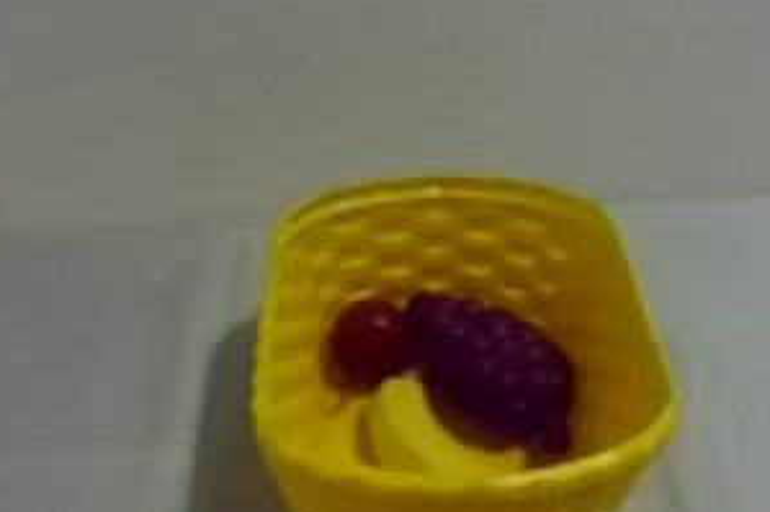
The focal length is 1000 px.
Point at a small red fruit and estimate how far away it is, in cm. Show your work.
Pixel: (372, 346)
Opposite edges: (355, 301), (383, 376)
Apparent size = √((383 − 355)² + (376 − 301)²) = 80 px
Physical size ≈ 4.9 cm
Depth = focal length × physical size / apparent size = 1000 × 4.9 / 80 = 61.2 cm
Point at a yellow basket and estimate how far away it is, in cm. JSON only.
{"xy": [493, 240], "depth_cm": 59.5}
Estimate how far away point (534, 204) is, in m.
0.575
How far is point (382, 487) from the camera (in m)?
0.404
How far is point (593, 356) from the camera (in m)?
0.548
